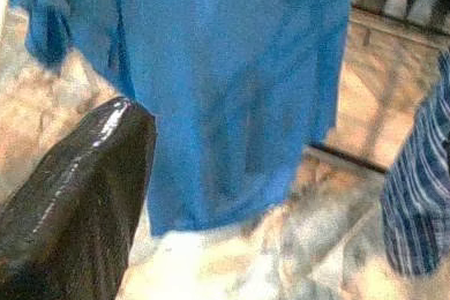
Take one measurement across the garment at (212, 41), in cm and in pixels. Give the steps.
Actual span ≈ 40.3 cm
Edges: (27, 41), (344, 41)
Span in pixels = 344 − 27 = 317 px
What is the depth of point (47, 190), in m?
0.064
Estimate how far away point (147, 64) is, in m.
0.522
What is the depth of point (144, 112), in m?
0.093
